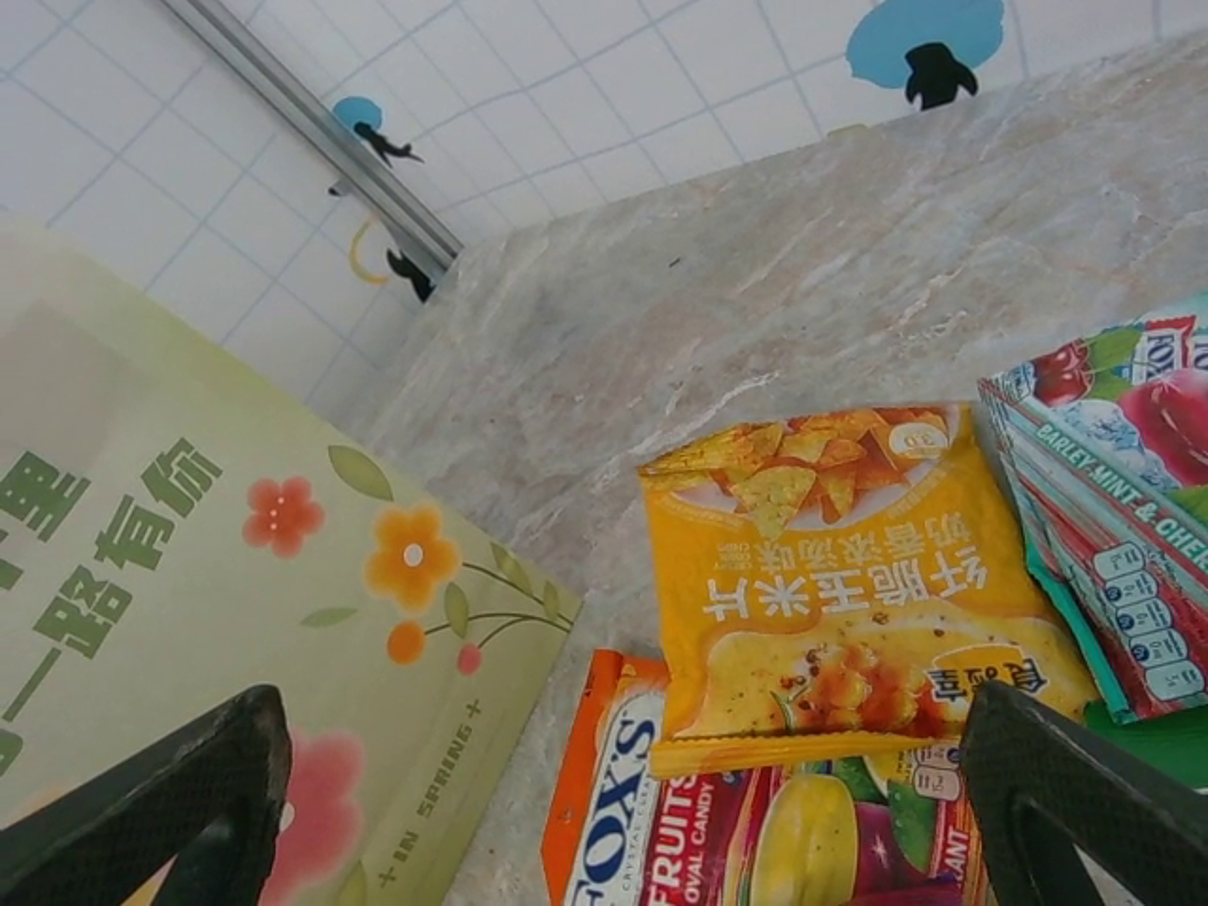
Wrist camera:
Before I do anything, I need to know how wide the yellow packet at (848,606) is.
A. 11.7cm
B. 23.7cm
A. 11.7cm
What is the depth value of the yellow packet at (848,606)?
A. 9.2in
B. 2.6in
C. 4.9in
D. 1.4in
A. 9.2in
